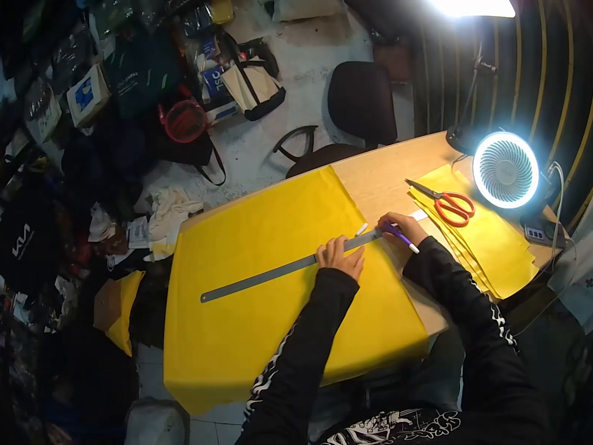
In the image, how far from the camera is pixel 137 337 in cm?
135.1

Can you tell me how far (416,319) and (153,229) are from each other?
1589 mm

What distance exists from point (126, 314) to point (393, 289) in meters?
1.45

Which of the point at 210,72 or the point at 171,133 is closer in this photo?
the point at 210,72

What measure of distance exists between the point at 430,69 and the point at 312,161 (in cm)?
89.2

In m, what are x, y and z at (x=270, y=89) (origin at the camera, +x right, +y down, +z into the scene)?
(-0.131, -0.651, 0.978)

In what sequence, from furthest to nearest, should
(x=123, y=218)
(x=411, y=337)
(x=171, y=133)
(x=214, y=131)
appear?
(x=123, y=218), (x=214, y=131), (x=171, y=133), (x=411, y=337)

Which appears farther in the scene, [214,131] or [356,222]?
[214,131]

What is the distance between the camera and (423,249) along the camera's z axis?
1.294 ft

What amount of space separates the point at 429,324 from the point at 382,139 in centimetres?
100.7

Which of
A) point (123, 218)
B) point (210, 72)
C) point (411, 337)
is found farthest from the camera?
point (123, 218)

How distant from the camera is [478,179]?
16.90 inches

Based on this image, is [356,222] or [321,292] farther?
[356,222]

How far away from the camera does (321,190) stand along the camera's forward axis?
66.5cm

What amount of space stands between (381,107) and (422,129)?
51.0 cm

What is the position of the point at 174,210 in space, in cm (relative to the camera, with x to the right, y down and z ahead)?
(-87.6, -9.2, 146.5)

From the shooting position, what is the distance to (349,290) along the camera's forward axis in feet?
1.35

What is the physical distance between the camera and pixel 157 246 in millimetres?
1352

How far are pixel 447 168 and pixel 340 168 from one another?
1.115 ft

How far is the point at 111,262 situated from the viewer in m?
1.33

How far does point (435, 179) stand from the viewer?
1.784 feet

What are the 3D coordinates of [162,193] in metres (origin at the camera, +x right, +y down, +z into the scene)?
(-0.909, -0.200, 1.340)

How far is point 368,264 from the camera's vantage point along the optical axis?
464mm
